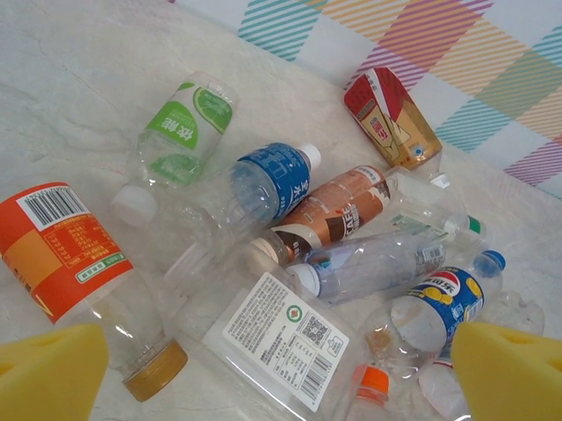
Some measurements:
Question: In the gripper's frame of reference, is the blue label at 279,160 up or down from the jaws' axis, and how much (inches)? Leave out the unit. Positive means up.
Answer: -0.9

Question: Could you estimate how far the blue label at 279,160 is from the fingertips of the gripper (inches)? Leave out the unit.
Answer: 9.1

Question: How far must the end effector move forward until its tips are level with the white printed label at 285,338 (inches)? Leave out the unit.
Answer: 4.6

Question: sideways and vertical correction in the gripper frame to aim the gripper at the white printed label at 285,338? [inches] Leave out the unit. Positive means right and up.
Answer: [+0.3, -4.7]

